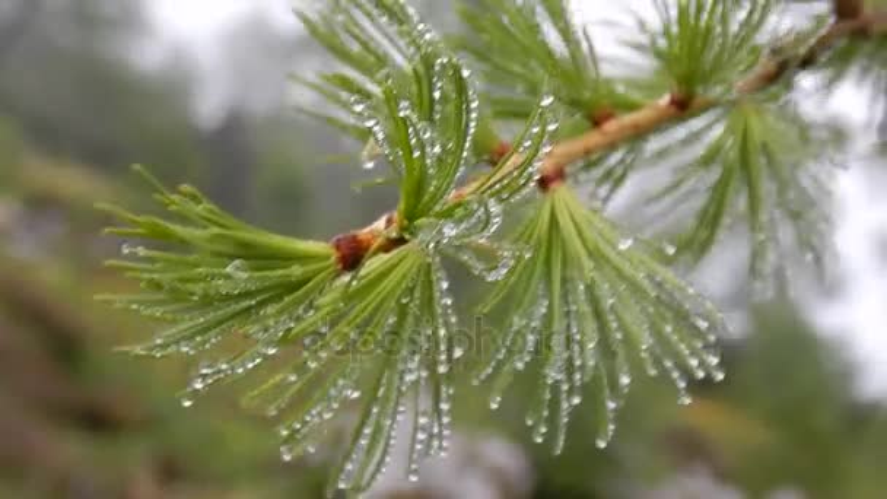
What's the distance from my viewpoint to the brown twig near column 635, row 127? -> About 16.1 centimetres.
